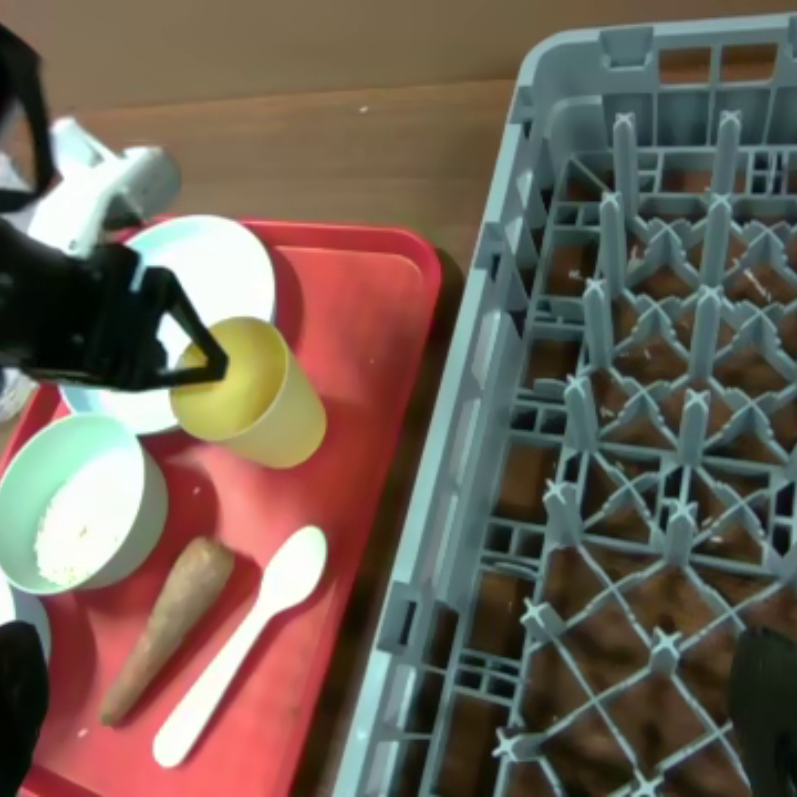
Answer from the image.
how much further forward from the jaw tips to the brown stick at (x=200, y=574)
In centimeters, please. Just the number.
26.7
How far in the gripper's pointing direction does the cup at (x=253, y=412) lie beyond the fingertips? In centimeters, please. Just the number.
30.1
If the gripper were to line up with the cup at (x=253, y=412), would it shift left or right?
left
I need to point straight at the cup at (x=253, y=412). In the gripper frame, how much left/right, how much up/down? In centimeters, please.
left 7.9 / down 10.9
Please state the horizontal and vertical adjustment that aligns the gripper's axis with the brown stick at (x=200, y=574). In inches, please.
left 4.4 / down 7.8
